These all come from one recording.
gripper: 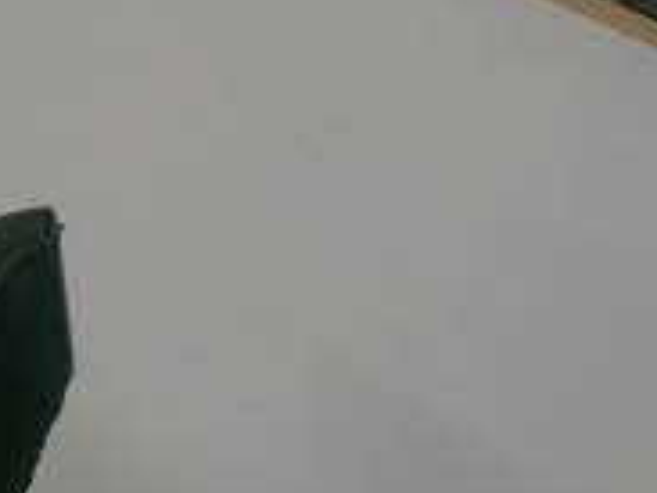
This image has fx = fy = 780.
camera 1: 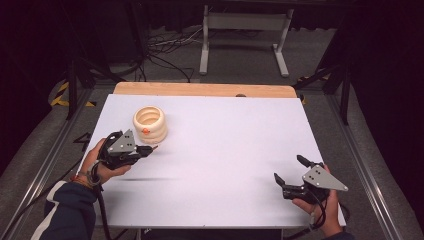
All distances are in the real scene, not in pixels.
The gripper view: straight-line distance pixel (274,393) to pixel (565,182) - 156 mm
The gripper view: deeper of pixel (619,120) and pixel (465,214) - Pixel (619,120)
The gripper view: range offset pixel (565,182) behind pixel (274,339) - 87 mm
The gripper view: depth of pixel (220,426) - 185 mm
